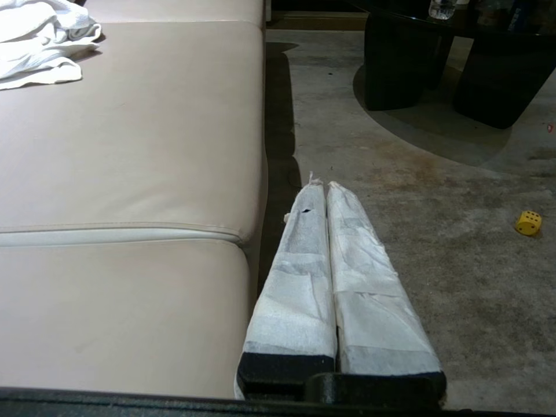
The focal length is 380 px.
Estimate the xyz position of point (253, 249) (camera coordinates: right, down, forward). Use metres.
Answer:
(-0.030, 0.052, 0.465)

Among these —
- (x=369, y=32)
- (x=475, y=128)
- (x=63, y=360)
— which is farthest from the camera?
(x=475, y=128)

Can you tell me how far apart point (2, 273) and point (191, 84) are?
0.43m

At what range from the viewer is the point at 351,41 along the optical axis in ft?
6.70

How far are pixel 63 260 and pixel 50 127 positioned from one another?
27.2 cm

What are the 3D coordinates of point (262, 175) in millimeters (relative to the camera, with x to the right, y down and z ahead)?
(-22, -47, 540)

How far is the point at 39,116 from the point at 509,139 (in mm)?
1449

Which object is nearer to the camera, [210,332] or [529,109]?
[210,332]

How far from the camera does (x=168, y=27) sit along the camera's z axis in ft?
3.02

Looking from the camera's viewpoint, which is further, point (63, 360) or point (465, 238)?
point (465, 238)

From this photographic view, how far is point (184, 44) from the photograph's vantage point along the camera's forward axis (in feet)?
2.71

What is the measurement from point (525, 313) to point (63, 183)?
95.2cm

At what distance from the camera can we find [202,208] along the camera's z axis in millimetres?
456

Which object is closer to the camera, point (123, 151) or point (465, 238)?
point (123, 151)

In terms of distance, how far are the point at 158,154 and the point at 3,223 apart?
0.20 metres

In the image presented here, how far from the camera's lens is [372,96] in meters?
1.44

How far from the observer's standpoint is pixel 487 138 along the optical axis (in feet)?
4.46

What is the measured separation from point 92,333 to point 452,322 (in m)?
0.75

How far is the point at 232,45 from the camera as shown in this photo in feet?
2.73

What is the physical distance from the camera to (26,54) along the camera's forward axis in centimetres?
71.7

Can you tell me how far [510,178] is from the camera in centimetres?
119.0

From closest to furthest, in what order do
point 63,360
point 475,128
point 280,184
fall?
point 63,360
point 280,184
point 475,128

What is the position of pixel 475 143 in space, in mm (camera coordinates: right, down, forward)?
(716, -233, 1332)
